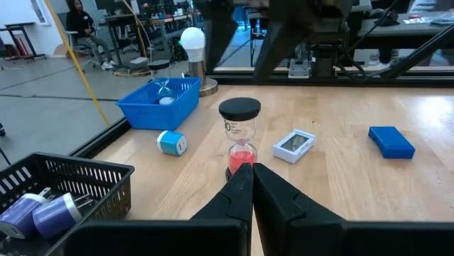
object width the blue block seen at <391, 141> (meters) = 0.063
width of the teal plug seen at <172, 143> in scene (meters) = 0.045
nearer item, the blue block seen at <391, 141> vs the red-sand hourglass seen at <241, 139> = red-sand hourglass
